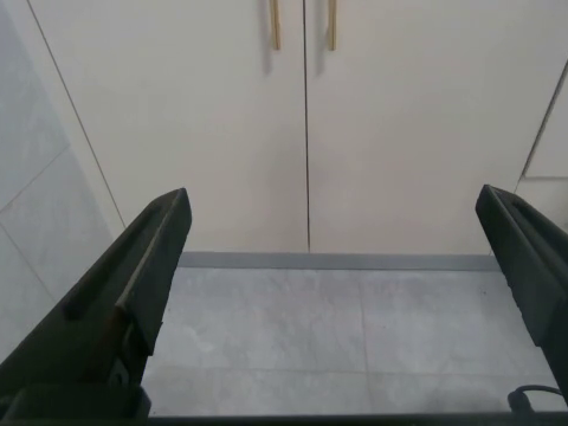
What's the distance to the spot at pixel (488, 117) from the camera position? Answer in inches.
26.1 in.
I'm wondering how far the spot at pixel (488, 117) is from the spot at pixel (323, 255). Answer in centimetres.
46.0 cm.
